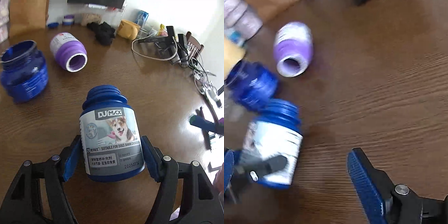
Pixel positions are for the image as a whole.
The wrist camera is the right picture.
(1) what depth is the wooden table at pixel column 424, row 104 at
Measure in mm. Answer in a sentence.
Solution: The wooden table at pixel column 424, row 104 is at a depth of 182mm.
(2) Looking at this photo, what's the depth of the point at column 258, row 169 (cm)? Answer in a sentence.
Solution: The distance from the camera to the point at column 258, row 169 is 17.4cm.
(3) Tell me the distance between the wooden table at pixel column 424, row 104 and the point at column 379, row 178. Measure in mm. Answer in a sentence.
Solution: distance from the wooden table at pixel column 424, row 104 to the point at column 379, row 178 is roughly 118mm
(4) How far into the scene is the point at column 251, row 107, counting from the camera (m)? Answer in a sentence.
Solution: The point at column 251, row 107 appears at a camera distance of 0.323m.
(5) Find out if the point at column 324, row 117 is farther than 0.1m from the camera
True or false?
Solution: True
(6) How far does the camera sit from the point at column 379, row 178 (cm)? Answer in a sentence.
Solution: The z-distance from the camera to the point at column 379, row 178 is 9.0cm.
